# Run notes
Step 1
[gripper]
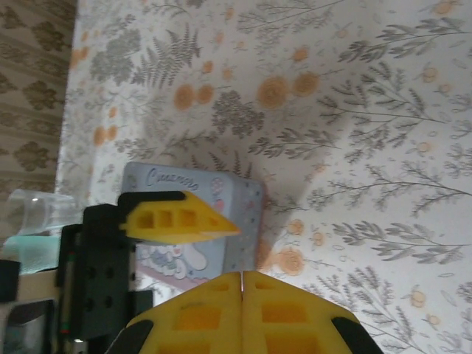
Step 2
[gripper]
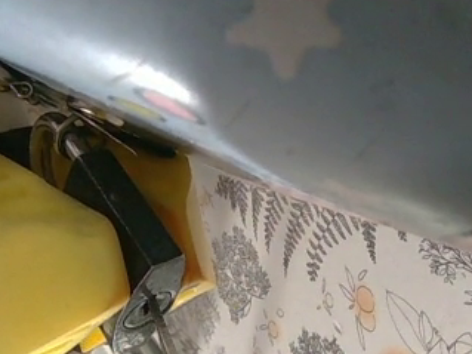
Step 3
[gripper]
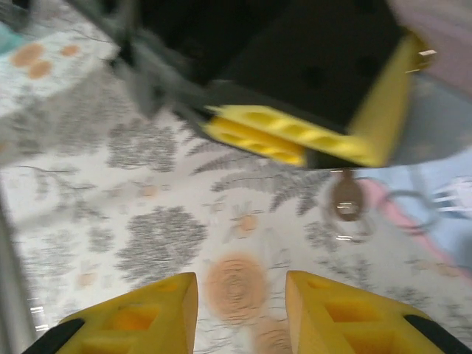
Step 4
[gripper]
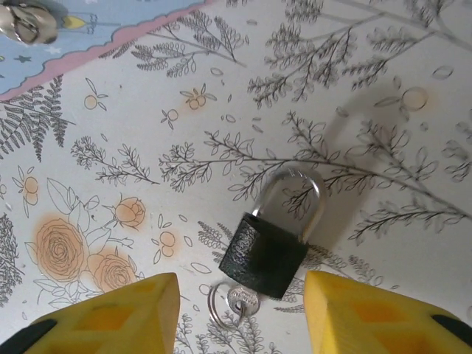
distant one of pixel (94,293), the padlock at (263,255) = pixel (94,293)
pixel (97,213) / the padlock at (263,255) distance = 10cm
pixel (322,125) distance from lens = 13cm
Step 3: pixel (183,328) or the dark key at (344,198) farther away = the dark key at (344,198)
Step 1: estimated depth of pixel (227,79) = 39cm
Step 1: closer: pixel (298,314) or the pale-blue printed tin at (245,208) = pixel (298,314)
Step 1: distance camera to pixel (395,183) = 27cm
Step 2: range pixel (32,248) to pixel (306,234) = 17cm
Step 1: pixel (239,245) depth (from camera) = 30cm
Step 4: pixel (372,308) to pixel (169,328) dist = 6cm
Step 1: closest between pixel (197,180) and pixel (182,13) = pixel (197,180)
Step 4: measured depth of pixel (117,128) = 16cm
